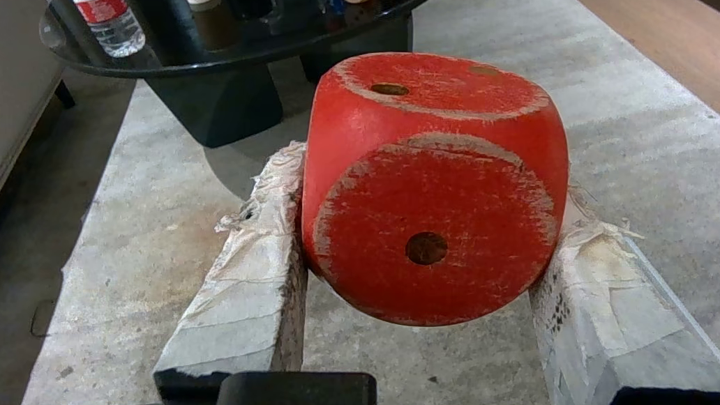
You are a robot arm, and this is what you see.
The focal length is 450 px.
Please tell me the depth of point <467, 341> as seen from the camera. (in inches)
About 30 inches from the camera.
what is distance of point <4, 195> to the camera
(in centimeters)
125 centimeters.
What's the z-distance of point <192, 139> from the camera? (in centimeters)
Estimated at 128 centimeters.
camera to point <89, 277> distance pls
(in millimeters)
About 1002 millimeters from the camera.
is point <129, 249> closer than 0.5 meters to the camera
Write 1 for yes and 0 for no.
0
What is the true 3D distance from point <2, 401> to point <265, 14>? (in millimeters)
Looks like 834 millimeters.
